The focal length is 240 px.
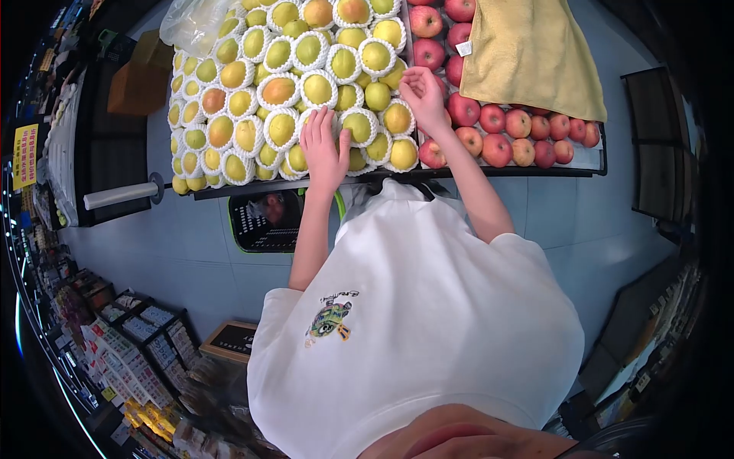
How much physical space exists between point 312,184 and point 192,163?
386 millimetres

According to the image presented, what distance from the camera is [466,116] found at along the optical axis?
478 mm

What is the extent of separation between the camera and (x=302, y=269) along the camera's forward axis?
0.446 m

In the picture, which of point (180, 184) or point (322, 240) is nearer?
point (322, 240)

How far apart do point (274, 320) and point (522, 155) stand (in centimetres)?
65.9

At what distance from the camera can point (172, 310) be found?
1.834 metres

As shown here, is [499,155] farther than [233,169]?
No

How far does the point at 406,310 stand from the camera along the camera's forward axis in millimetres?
245

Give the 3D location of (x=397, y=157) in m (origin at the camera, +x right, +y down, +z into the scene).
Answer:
(0.095, -0.132, 0.518)

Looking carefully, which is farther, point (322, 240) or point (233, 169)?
point (233, 169)

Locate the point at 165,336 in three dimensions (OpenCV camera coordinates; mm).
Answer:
(-1859, 1186, 1512)

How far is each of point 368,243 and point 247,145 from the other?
0.361m

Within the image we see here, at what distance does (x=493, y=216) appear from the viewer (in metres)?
0.384

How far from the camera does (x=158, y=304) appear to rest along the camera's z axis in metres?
1.919

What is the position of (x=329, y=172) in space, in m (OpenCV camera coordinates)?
(-0.049, -0.082, 0.444)

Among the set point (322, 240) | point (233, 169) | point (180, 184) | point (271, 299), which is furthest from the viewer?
point (180, 184)

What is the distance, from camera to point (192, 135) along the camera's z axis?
0.482 m

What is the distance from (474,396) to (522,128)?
0.596 m

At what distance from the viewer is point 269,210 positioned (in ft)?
4.893

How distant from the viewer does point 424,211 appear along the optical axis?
408 mm

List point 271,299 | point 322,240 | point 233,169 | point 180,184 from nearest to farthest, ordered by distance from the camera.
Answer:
point 271,299
point 322,240
point 233,169
point 180,184

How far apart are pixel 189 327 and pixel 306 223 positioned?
2476 millimetres

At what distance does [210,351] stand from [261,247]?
103.7cm
